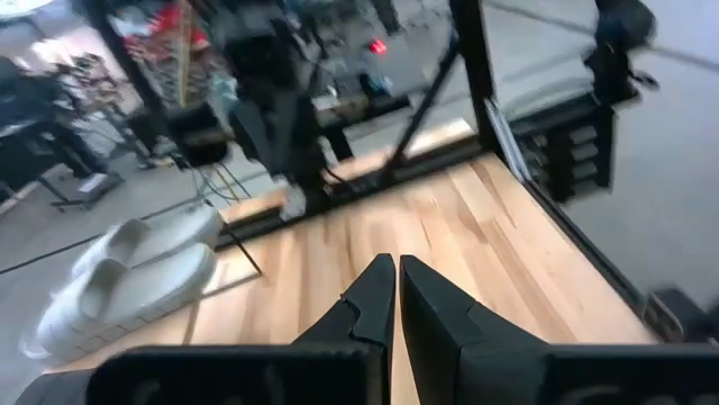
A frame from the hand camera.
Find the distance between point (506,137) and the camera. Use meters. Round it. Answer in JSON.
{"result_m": 0.6}
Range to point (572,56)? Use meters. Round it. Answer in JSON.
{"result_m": 2.7}
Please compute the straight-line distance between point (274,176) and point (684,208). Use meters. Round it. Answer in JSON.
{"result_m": 1.7}
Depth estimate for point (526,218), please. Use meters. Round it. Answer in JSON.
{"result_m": 0.6}
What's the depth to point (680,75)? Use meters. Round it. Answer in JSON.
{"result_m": 2.0}
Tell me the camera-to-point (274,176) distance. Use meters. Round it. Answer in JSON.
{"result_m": 0.3}
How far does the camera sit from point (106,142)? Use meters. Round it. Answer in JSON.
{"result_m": 4.1}
